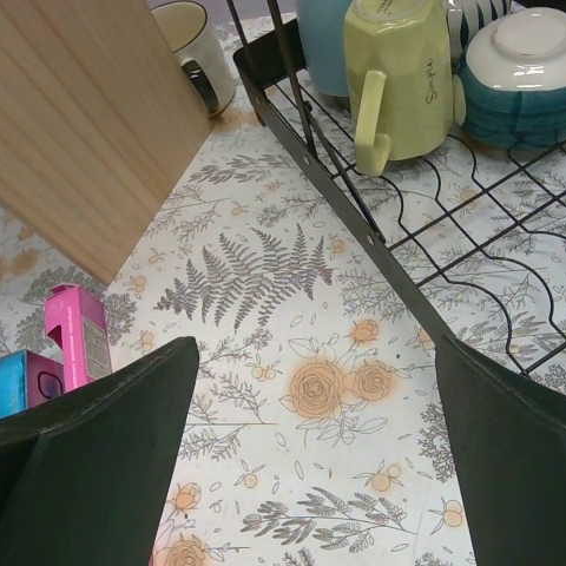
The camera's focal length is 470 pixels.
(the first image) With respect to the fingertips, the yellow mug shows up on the right side of the frame.
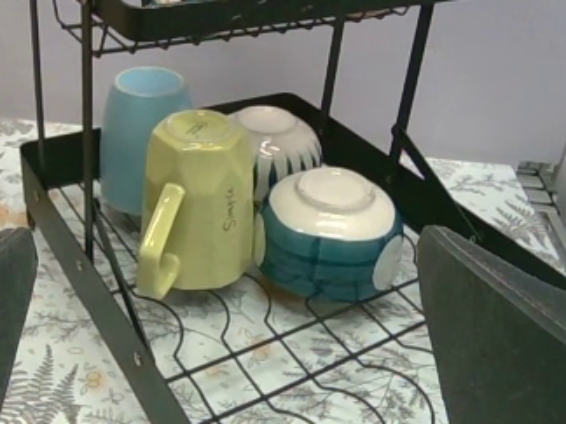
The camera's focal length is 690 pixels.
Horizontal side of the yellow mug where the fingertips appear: right
